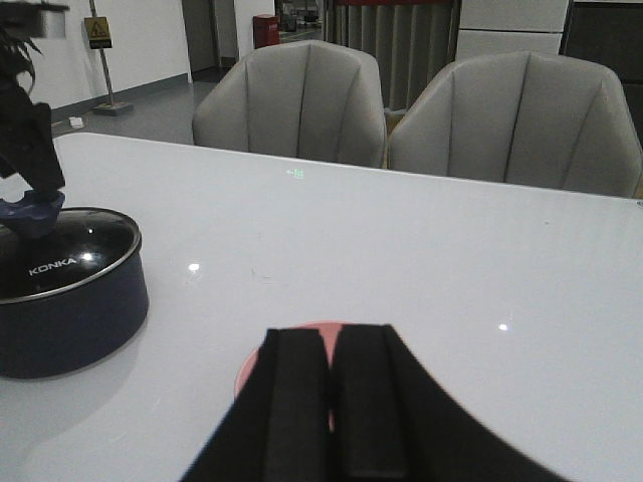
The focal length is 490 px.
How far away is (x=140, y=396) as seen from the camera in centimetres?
42.2

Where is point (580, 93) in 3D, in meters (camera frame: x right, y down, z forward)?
(0.517, -0.268, 0.988)

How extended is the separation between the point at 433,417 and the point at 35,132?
427mm

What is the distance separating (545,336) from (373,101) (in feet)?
2.424

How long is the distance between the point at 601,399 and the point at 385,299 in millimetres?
215

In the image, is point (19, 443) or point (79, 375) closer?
point (19, 443)

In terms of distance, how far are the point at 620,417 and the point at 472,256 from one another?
0.256 m

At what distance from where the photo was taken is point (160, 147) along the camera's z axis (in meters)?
1.020

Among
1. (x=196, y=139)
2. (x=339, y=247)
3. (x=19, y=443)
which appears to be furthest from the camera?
(x=196, y=139)

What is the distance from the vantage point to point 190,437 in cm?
38.5

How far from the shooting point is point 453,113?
1.089m

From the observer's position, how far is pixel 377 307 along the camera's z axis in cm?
52.9

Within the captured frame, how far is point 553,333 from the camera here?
0.489 metres

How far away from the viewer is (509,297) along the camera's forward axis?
21.36 inches

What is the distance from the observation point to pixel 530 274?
583 mm

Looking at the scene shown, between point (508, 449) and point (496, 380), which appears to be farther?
point (496, 380)

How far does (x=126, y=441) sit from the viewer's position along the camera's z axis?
382 mm

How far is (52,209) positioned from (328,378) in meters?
0.415

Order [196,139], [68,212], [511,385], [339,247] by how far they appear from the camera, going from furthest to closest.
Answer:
[196,139]
[339,247]
[68,212]
[511,385]

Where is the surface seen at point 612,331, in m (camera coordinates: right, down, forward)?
(0.289, 0.101, 0.491)

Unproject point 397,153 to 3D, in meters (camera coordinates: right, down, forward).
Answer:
(0.169, -0.165, 1.066)

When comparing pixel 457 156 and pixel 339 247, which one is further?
pixel 457 156

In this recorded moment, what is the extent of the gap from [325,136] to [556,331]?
32.23 inches
